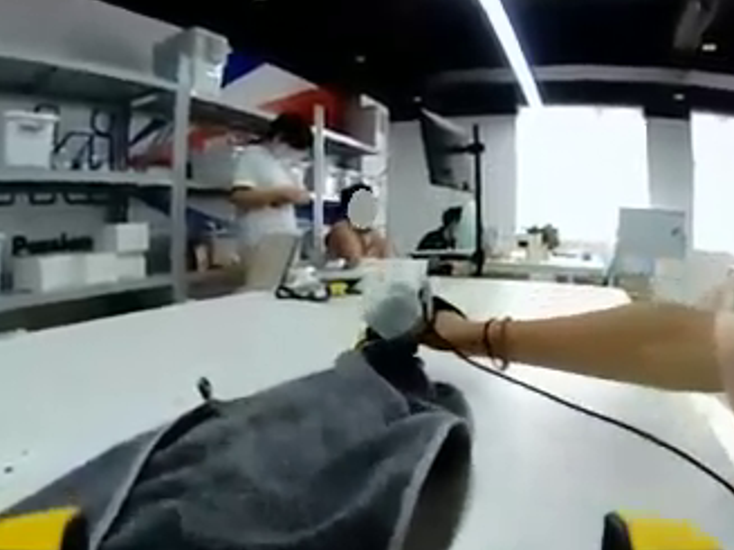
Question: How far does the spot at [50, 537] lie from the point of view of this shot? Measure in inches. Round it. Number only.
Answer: 3

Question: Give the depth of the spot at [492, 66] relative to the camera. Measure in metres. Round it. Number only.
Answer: 5.04

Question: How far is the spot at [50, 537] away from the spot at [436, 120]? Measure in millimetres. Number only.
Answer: 2245

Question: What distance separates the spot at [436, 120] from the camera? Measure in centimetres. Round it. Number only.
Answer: 214

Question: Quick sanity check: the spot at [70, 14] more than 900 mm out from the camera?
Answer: Yes.

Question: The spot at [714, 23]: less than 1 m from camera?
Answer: No.

